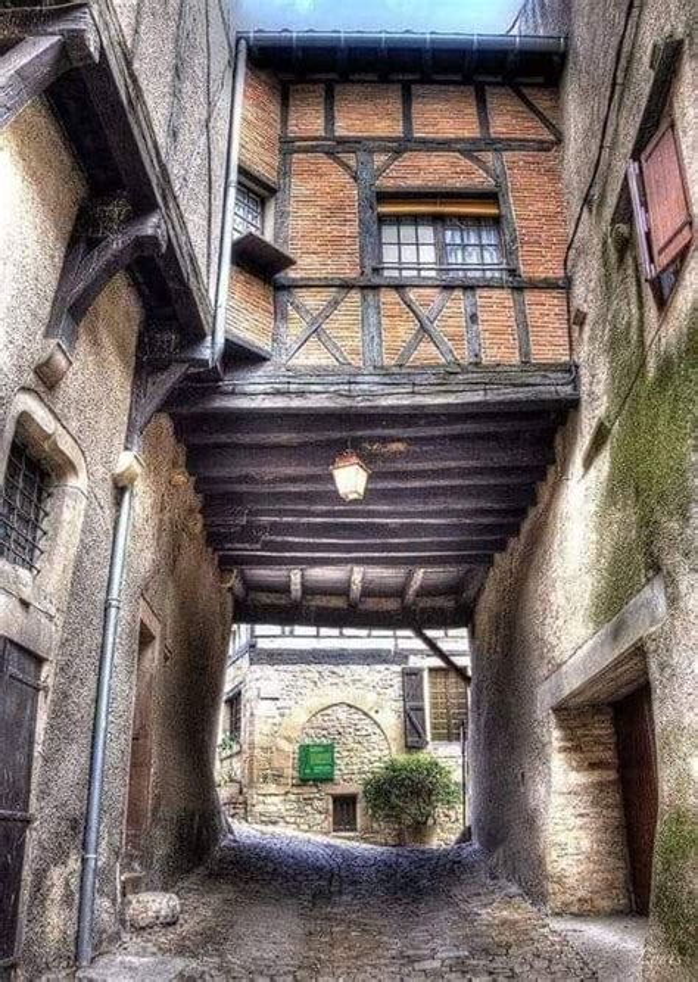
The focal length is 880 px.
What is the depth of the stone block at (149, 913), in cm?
555.1
